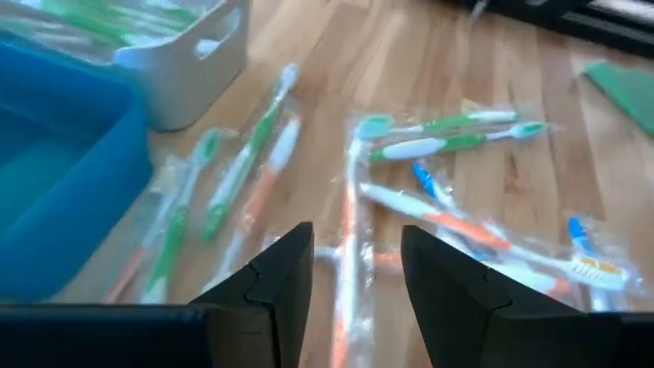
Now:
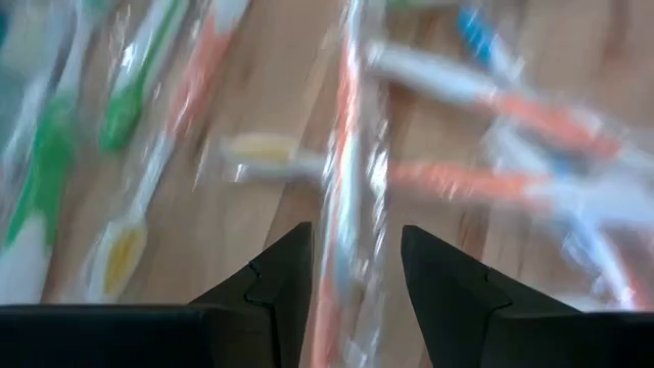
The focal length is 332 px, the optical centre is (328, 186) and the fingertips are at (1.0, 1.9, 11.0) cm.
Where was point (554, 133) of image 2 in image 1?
[473, 237]
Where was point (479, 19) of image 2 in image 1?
[426, 169]
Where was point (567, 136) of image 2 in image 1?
[481, 239]
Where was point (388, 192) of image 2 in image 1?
[375, 270]
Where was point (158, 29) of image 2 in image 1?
[239, 170]
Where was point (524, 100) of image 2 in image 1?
[455, 217]
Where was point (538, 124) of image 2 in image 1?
[463, 231]
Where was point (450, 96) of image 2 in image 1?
[409, 214]
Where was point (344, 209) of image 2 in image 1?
[348, 278]
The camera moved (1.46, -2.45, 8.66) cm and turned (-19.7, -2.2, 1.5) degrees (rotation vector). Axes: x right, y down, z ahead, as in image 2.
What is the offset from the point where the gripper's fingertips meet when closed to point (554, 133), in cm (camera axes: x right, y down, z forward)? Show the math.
Same point in image 1: (473, 237)
Lens distortion: small
Corrected for the turn = (473, 237) rotated by (19.7, 2.2, -1.5) degrees = (490, 117)
Parallax in x = 490 - 554 = -64 px
Pixels from centre = 490 - 328 = 162 px
Depth = (focal length * move right - pixels from centre * move ahead) / parallax = (332 * 1.46 - 162 * 8.66) / (-64) = (484.72 - 1402.92) / (-64) = -918.2 / (-64) = 14.3 cm
Right of the camera = (x - centre x) * depth / focal length = (554 - 328) * 14.3 / 332 = 9.7 cm
Down from the camera = (y - centre y) * depth / focal length = (133 - 186) * 14.3 / 332 = -2.3 cm
Offset = (right, down, depth) - fingertips = (9.7, -2.3, 14.3) - (1.0, 1.9, 11.0) = (8.7, -4.2, 3.3) cm
Between the fingers? no
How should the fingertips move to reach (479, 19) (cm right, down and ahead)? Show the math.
Same point in image 1: (426, 169)
Lens distortion: small, but there's too little parallax to triangulate reliably
Depth: about 15.7 cm
Right of the camera = (x - centre x) * depth / focal length = (479 - 328) * 15.7 / 332 = 7.1 cm
Down from the camera = (y - centre y) * depth / focal length = (19 - 186) * 15.7 / 332 = -7.9 cm
Offset = (right, down, depth) - fingertips = (7.1, -7.9, 15.7) - (1.0, 1.9, 11.0) = (6.1, -9.8, 4.7) cm
Between the fingers? no
